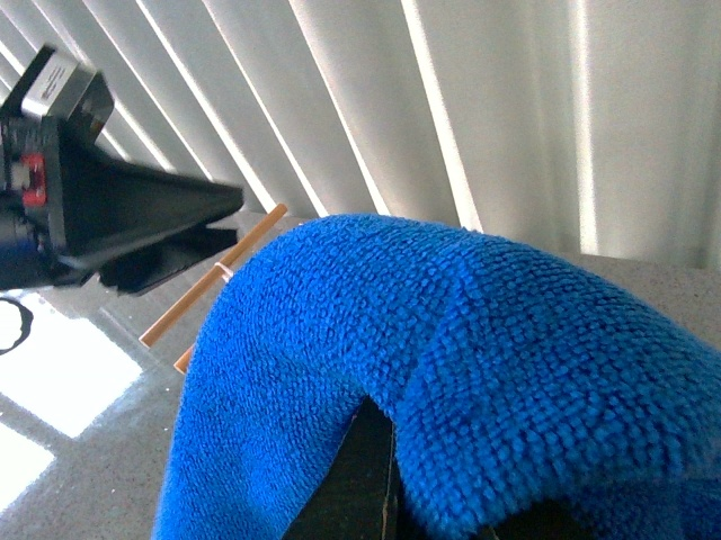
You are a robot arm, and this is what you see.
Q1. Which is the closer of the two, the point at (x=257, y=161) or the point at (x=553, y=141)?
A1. point at (x=553, y=141)

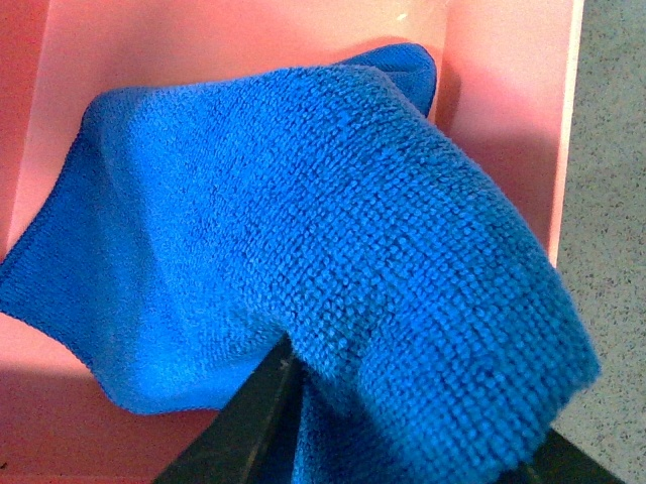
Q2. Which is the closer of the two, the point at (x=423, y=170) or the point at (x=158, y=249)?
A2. point at (x=423, y=170)

